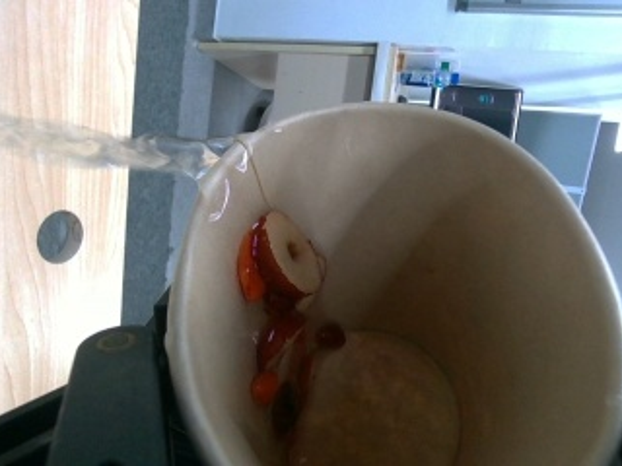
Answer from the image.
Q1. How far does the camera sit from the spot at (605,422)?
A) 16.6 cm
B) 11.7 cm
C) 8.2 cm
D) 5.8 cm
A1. D

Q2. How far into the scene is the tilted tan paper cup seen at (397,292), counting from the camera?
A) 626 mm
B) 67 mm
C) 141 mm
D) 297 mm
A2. C

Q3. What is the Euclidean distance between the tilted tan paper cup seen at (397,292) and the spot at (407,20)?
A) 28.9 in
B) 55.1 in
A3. B

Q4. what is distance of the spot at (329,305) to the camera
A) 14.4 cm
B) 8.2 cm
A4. A

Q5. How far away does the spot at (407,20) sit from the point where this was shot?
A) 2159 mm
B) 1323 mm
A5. B

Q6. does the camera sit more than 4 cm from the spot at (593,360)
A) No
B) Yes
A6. B

